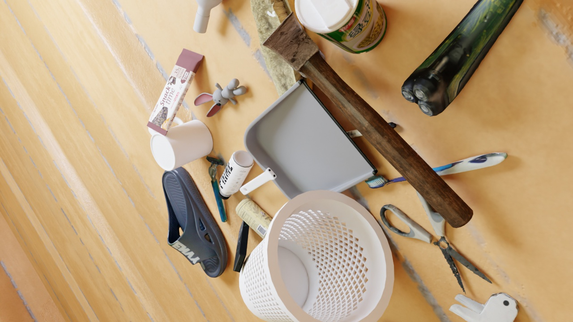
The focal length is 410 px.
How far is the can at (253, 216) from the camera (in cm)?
75.8
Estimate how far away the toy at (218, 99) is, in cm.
70.9
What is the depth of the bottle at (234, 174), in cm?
75.8
